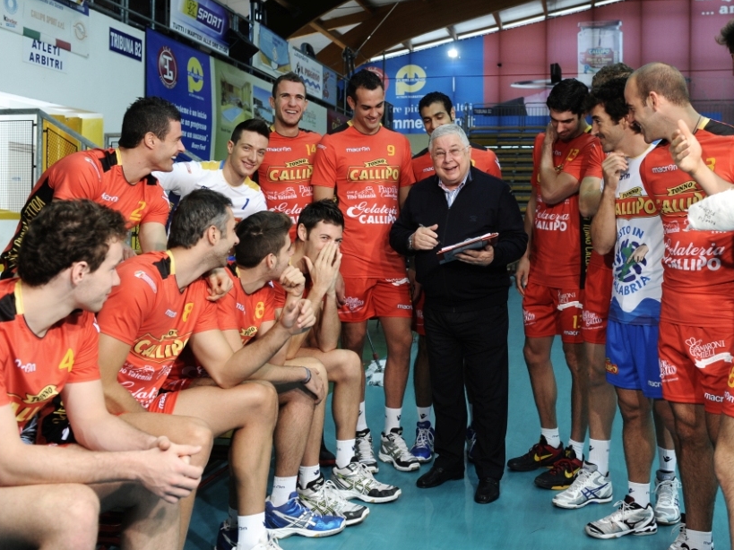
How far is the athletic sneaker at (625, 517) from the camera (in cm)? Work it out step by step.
Opposite edges: (584, 529), (656, 521)
Actual span across the line of sight ≈ 29.5 cm
Span in pixels = √((656 − 584)² + (529 − 521)²) = 72 px
Focal length ≈ 800 px
Depth = focal length × actual span / span in pixels = 800 × 29.5 / 72 = 327.8 cm
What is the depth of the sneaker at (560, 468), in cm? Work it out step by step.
Opposite edges: (537, 487), (574, 451)
Actual span across the line of sight ≈ 25.0 cm
Span in pixels = √((574 − 537)² + (487 − 451)²) = 52 px
Depth = focal length × actual span / span in pixels = 800 × 25.0 / 52 = 384.6 cm
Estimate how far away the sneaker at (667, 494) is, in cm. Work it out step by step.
Opposite edges: (667, 473), (667, 525)
Actual span across the line of sight ≈ 20.9 cm
Span in pixels = 525 − 473 = 52 px
Depth = focal length × actual span / span in pixels = 800 × 20.9 / 52 = 321.5 cm
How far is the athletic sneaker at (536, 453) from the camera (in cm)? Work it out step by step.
Opposite edges: (508, 467), (562, 443)
Actual span across the line of sight ≈ 30.8 cm
Span in pixels = √((562 − 508)² + (467 − 443)²) = 59 px
Depth = focal length × actual span / span in pixels = 800 × 30.8 / 59 = 417.6 cm
